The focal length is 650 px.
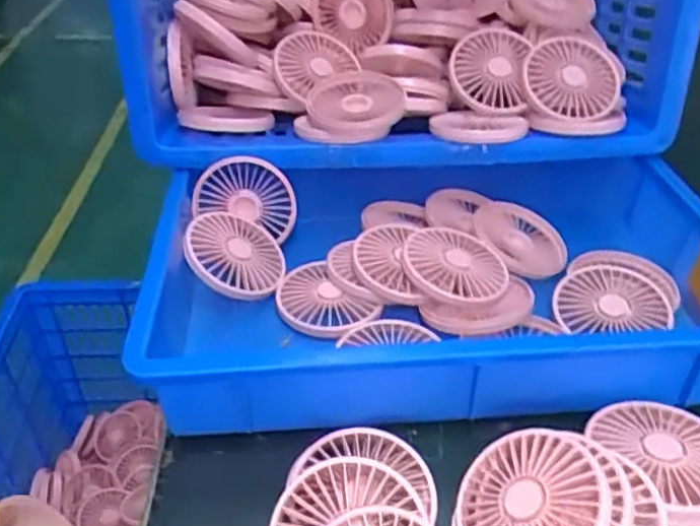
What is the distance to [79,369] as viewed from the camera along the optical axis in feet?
3.578

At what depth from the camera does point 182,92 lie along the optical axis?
0.624 metres

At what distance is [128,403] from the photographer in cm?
113.7

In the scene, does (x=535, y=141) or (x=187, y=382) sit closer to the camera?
(x=187, y=382)

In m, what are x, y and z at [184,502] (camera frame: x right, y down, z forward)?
(-0.106, 0.153, 0.414)

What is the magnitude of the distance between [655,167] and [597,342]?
258 millimetres

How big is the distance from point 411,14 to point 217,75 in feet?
0.619

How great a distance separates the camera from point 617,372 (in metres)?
0.414

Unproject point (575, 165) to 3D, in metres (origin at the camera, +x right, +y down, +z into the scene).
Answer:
(0.203, -0.088, 0.587)

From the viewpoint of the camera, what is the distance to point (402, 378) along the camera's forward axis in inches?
16.12

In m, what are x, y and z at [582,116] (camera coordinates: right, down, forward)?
(0.204, -0.128, 0.572)

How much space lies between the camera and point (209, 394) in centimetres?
40.0

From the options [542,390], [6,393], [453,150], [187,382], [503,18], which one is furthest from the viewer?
[6,393]

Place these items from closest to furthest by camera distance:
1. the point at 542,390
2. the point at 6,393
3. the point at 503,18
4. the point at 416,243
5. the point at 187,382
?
the point at 187,382 < the point at 542,390 < the point at 416,243 < the point at 503,18 < the point at 6,393

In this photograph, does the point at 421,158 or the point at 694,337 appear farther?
the point at 421,158

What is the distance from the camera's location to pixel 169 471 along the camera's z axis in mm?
426

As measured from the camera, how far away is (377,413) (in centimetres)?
43.0

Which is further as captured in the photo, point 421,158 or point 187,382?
point 421,158

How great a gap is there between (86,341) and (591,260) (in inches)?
32.18

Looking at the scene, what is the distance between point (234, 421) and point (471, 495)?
0.157 metres

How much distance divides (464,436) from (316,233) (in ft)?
0.882

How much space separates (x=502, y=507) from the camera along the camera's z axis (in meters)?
0.359

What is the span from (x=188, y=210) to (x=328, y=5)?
260 millimetres
